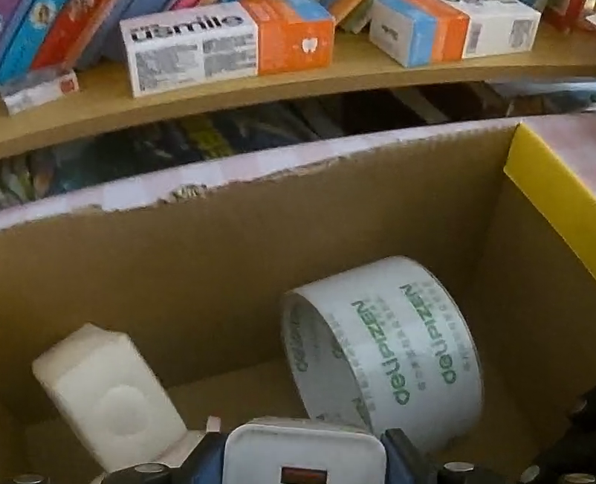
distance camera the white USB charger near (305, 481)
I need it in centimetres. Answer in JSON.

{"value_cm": 13.1}

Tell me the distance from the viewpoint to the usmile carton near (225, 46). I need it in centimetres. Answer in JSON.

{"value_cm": 35.5}

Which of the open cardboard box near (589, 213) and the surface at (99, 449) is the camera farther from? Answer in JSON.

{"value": "open cardboard box near (589, 213)"}

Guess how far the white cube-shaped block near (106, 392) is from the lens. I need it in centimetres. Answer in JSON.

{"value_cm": 15.3}

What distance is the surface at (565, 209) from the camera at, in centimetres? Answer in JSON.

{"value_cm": 18.9}

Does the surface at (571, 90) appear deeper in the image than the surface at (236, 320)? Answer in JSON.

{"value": true}

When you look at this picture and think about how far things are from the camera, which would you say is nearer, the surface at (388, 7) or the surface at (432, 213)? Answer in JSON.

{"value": "surface at (432, 213)"}

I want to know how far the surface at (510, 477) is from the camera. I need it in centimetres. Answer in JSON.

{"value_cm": 21.6}

